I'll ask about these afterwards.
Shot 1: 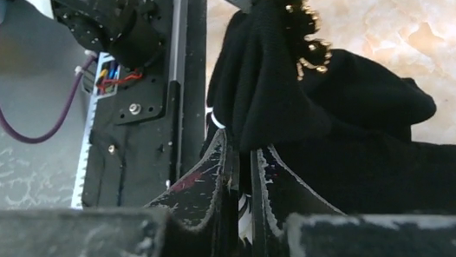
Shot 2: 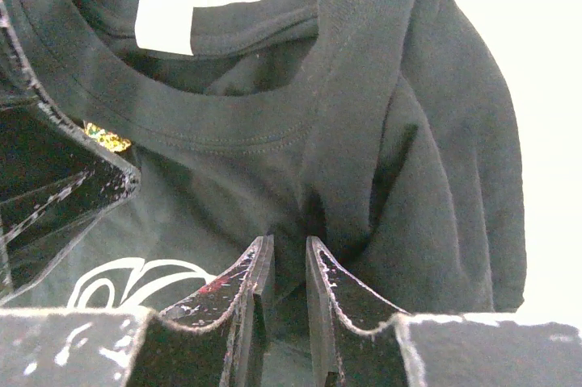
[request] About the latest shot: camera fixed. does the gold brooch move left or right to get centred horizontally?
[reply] right
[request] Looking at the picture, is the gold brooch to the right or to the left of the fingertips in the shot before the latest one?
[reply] right
